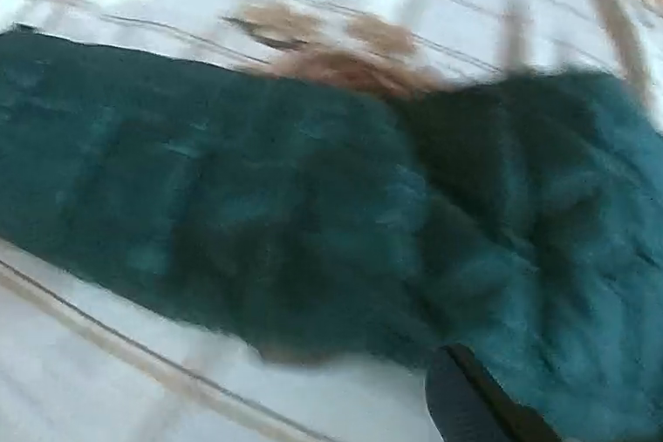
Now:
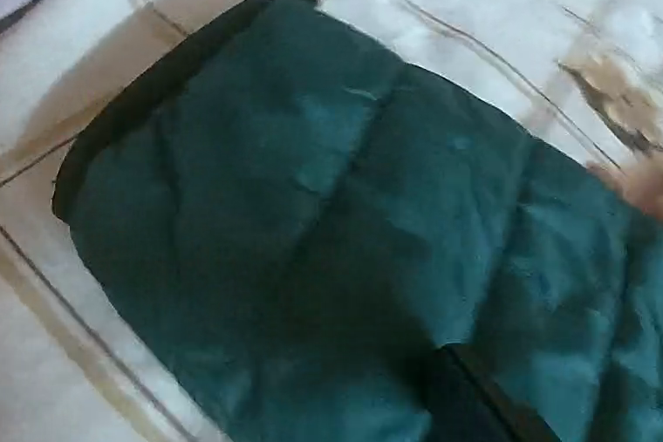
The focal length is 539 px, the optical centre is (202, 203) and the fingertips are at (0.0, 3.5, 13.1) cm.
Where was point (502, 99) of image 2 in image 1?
[164, 48]
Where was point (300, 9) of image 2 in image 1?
[11, 33]
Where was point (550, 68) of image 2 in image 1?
[213, 21]
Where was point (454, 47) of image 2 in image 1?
[135, 30]
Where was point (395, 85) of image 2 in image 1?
[64, 54]
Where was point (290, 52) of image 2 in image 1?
[2, 54]
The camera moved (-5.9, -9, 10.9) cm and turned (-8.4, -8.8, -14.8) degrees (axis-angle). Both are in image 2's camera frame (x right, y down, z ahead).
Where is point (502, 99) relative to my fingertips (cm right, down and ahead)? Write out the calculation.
Match in image 1: (164, 48)
Lens distortion: too large to triangulate
Depth ≈ 17.6 cm
Right of the camera ≈ 11.2 cm
Down from the camera ≈ -3.9 cm
From the fingertips = (right, down, depth) − fingertips = (11.2, -3.9, 17.6) − (0.0, 3.5, 13.1) = (11.2, -7.4, 4.5) cm
Between the fingers? no
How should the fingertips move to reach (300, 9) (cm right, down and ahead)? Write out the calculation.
Match in image 1: (11, 33)
Lens distortion: too large to triangulate
Depth ≈ 14.9 cm
Right of the camera ≈ 2.9 cm
Down from the camera ≈ -5.7 cm
From the fingertips = (right, down, depth) − fingertips = (2.9, -5.7, 14.9) − (0.0, 3.5, 13.1) = (2.9, -9.2, 1.8) cm
Between the fingers? no
